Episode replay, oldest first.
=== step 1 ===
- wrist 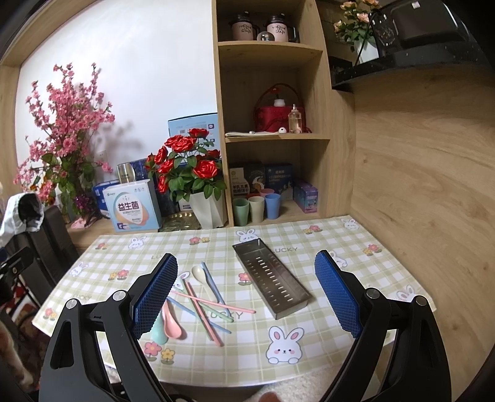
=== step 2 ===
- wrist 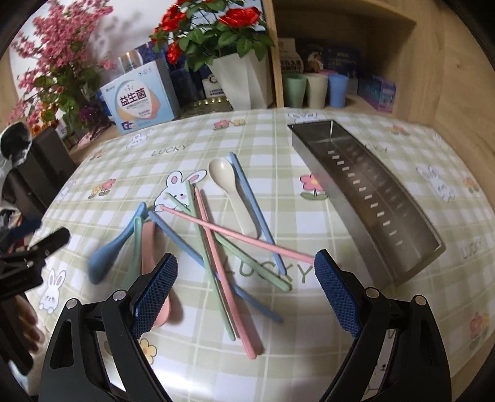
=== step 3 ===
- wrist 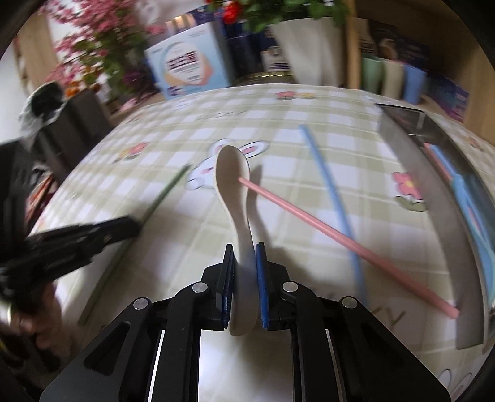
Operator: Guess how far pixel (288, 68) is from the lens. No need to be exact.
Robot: 53 cm
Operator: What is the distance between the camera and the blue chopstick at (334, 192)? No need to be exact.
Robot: 15 cm
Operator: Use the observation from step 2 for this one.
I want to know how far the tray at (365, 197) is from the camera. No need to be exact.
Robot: 22 cm
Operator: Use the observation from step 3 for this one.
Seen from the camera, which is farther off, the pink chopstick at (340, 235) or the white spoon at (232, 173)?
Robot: The white spoon
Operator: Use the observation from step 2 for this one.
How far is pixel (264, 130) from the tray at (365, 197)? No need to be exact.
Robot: 24 cm
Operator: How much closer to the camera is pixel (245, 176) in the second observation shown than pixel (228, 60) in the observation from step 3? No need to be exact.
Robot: 19 cm
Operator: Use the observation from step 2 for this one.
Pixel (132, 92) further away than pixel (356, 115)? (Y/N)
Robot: Y
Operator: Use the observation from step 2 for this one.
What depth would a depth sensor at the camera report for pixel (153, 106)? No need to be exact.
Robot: 55 cm
